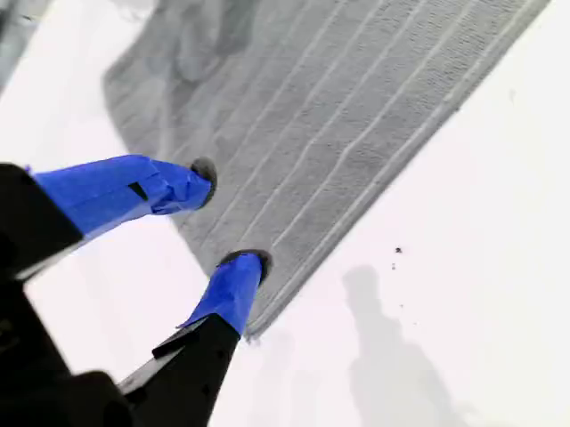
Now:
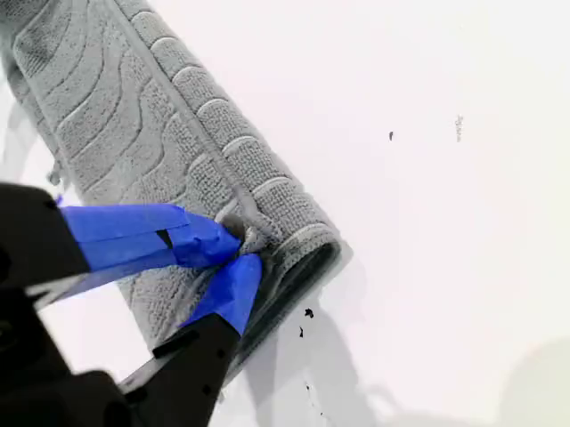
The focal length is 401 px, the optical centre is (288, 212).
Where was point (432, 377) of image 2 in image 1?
[511, 297]
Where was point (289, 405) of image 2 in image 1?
[389, 338]
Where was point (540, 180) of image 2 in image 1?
out of view
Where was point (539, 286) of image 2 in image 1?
out of view
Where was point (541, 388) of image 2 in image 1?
out of view
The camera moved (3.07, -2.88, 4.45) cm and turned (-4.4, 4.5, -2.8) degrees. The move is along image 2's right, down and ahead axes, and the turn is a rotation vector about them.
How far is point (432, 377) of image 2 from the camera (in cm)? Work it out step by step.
In image 1: (511, 297)
Lens distortion: small
Without the rotation = (511, 297) rotated by (4.4, -4.5, 2.8) degrees = (465, 272)
Shift in y = 272 - 377 = -105 px
Pixels from centre = 272 - 212 = 60 px
Depth = (focal length · move down - pixels from centre · move ahead) / shift = (401 · (-2.88) - 60 · 4.45) / (-105) = (-1154.88 - 267) / (-105) = -1421.88 / (-105) = 13.5 cm
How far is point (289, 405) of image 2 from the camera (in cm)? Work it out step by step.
In image 1: (389, 338)
Lens distortion: small
Without the rotation = (389, 338) rotated by (4.4, -4.5, 2.8) degrees = (349, 307)
Shift in y = 307 - 405 = -98 px
Pixels from centre = 307 - 212 = 95 px
Depth = (focal length · move down - pixels from centre · move ahead) / shift = (401 · (-2.88) - 95 · 4.45) / (-98) = (-1154.88 - 422.75) / (-98) = -1577.63 / (-98) = 16.1 cm
